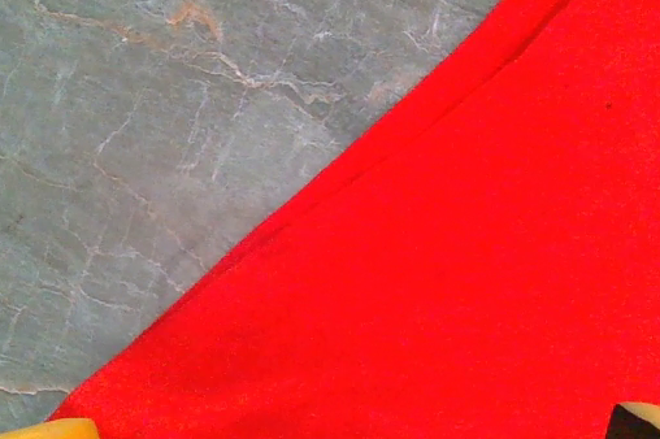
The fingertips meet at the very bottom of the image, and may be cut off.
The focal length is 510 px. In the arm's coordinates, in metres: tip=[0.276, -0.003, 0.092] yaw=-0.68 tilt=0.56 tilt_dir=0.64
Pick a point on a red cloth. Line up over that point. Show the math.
Red cloth: at (530, 253)
Where the gripper would land: (316, 367)
Gap right in the image ≈ 0.079 m
Gap up in the image ≈ 0.038 m
Image right, in the arm's axes = (cos(yaw), sin(yaw)) = (cos(-0.68), sin(-0.68)) = (0.778, -0.629)
Image up, in the arm's axes = (-sin(yaw), cos(yaw)) = (0.629, 0.778)
Move = gap right · image right + gap up · image up = 0.079 · (0.778, -0.629) + 0.038 · (0.629, 0.778) = (0.085, -0.020) m
New position = tip + move = (0.276, -0.003) + (0.085, -0.020) = (0.361, -0.023) m
Length of the move = √(0.085² + (-0.020)²) = 0.087 m
Lined up before the move (within 0.02 m)? 0.087 ≥ 0.02, so no
